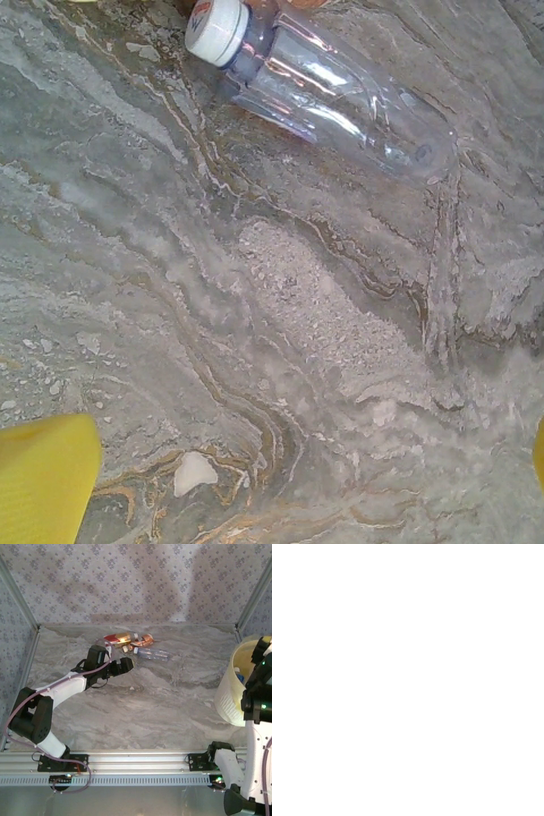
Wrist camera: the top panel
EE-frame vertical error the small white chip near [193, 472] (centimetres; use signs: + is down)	10
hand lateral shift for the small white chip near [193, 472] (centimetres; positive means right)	-5
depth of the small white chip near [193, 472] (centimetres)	20
